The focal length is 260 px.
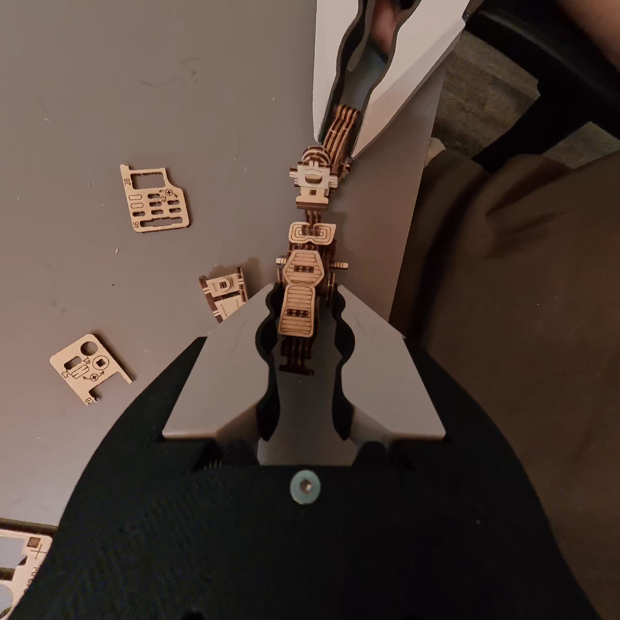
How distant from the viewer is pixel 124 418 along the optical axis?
66 millimetres

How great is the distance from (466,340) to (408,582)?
0.523 ft

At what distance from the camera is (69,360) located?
12.8 centimetres

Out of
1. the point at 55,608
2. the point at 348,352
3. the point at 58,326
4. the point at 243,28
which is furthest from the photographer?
the point at 243,28

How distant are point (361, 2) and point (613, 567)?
0.294m

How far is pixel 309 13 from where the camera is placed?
0.175 metres

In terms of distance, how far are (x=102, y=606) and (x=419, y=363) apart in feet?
0.274

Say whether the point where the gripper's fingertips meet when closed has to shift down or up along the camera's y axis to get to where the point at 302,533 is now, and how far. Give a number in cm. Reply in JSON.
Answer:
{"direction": "down", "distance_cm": 5.2}

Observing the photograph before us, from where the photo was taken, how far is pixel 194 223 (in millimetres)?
149

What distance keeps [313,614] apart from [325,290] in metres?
0.109

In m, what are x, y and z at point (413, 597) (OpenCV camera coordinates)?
(0.015, 0.042, 0.038)

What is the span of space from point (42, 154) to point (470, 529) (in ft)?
0.726

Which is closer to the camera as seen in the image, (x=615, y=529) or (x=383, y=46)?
(x=615, y=529)

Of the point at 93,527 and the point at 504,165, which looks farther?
the point at 504,165

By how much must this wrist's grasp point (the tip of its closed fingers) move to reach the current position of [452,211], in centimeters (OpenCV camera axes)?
(11.5, -6.5, 5.7)

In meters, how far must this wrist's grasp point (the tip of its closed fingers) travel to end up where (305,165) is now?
0.062

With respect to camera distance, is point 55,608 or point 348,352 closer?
point 55,608

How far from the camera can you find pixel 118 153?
0.142m

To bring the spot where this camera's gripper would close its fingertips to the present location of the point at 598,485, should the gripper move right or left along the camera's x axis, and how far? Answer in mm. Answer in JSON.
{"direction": "right", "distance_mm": 151}

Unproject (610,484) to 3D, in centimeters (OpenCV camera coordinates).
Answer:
(15.3, 8.9, 13.3)

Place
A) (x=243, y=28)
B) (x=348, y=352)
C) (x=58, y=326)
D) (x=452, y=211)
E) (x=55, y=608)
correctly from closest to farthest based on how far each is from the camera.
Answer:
(x=55, y=608)
(x=348, y=352)
(x=58, y=326)
(x=243, y=28)
(x=452, y=211)

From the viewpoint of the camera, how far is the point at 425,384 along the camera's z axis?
0.076 meters

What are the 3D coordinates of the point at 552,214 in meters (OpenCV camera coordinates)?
(0.168, -0.066, 0.180)

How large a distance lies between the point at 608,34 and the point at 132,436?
359 millimetres

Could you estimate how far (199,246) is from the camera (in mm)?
149

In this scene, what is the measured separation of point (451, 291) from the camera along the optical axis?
179 mm

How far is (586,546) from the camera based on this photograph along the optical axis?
0.139 metres
